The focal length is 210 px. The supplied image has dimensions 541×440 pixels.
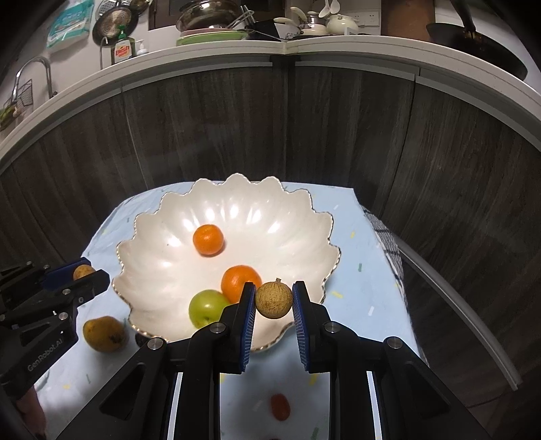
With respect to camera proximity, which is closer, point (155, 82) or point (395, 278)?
point (395, 278)

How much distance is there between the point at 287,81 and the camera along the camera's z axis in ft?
1.60

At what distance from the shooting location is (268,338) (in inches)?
6.35

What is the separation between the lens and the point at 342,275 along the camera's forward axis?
0.27 meters

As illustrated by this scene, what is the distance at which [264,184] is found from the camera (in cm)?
32.9

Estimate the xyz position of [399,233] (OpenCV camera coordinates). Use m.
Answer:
(0.263, 0.001, 0.379)

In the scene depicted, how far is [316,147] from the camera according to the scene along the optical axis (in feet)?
1.69

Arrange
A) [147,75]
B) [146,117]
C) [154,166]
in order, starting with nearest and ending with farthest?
1. [147,75]
2. [146,117]
3. [154,166]

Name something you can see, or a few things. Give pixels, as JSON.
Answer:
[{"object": "stem nub", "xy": [278, 280]}]

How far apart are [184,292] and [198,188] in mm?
174

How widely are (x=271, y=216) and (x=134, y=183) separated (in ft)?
1.32

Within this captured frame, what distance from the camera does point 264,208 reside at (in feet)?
1.08

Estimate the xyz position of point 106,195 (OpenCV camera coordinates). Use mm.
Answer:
(-448, -99, 418)

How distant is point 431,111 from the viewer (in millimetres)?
216

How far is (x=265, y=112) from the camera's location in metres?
0.53

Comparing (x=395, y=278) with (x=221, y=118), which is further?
(x=221, y=118)

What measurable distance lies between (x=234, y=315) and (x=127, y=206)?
1.480 ft

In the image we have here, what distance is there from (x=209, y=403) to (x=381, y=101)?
441 millimetres
